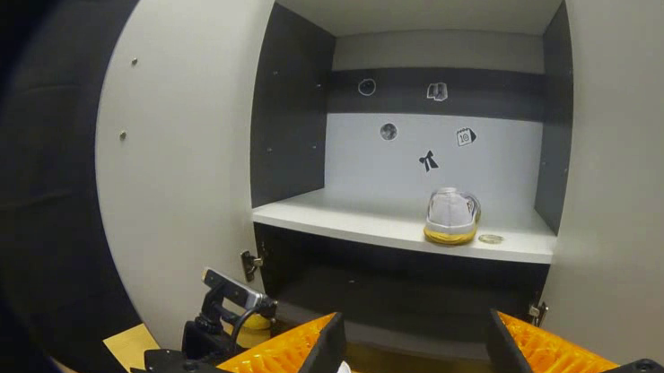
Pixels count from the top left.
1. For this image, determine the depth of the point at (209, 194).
42.5 cm or so.
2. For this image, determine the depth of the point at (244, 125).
46.4 cm or so.
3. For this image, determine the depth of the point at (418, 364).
42.9 cm or so.
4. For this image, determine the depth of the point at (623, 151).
13.9 cm or so.
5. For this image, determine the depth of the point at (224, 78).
40.6 cm or so.
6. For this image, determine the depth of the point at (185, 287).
38.5 cm or so.
